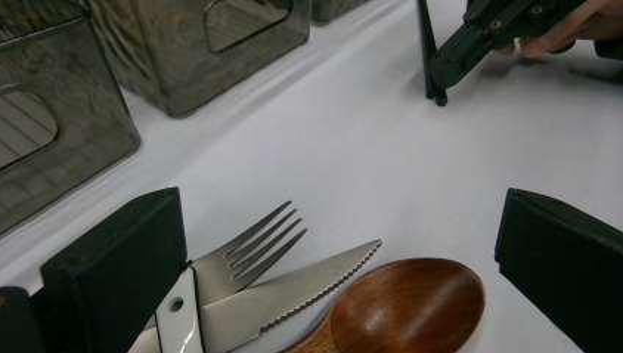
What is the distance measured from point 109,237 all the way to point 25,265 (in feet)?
0.376

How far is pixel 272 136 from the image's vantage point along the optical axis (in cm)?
20.4

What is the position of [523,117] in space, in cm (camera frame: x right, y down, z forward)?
(16.1, -4.5, 24.1)

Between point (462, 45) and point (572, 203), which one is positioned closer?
point (572, 203)

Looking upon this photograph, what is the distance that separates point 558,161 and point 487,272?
4.45 inches

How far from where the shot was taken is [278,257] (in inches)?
5.91

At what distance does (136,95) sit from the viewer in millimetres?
218

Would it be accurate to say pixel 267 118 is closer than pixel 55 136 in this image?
No

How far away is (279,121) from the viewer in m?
0.213

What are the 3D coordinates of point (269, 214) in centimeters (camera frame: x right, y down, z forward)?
(-2.2, 2.0, 16.5)

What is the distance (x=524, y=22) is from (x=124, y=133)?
25.9 cm

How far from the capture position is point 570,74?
29.1 centimetres

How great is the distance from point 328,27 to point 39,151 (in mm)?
254

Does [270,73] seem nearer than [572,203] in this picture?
No

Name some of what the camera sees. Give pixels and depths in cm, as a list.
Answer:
- wooden spoon (408, 306): 13.0 cm
- steel fork (220, 268): 14.3 cm
- serrated knife (301, 288): 14.0 cm

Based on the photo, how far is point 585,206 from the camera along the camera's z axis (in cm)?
18.9

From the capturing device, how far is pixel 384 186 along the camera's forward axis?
18.5cm

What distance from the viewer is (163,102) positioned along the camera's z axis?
0.657 ft
